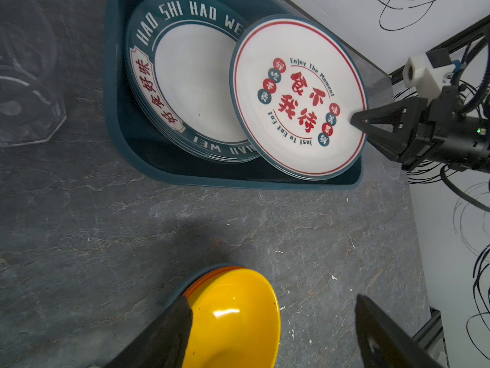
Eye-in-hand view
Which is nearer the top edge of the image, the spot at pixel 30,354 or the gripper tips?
The gripper tips are closer to the top edge than the spot at pixel 30,354.
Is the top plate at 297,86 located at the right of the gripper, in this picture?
Yes.
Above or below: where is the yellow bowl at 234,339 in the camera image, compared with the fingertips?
In the camera image, the yellow bowl at 234,339 is below the fingertips.
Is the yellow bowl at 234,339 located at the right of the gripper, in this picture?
No.
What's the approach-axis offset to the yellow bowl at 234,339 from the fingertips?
The axial distance from the jaws to the yellow bowl at 234,339 is 68 mm.
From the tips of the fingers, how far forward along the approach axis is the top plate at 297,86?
The fingertips would draw level with the top plate at 297,86 after a forward move of 238 mm.
